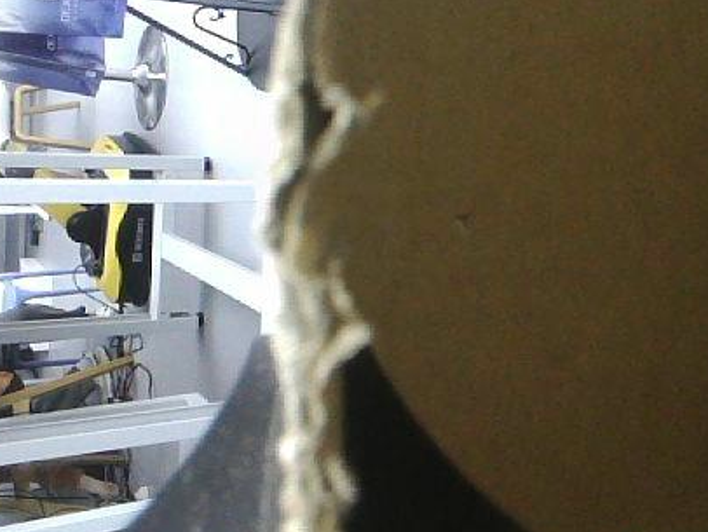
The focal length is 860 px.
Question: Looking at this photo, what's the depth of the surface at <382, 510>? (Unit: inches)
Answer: Around 3.1 in.

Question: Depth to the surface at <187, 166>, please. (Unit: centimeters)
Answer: The camera is 326.8 cm from the surface at <187, 166>.

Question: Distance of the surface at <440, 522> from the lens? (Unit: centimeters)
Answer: Approximately 7.6 cm.

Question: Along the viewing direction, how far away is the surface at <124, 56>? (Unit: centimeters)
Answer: 365.7 cm or so.

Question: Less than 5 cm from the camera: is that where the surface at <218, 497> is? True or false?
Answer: false

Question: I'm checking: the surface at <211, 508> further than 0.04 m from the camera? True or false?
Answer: true

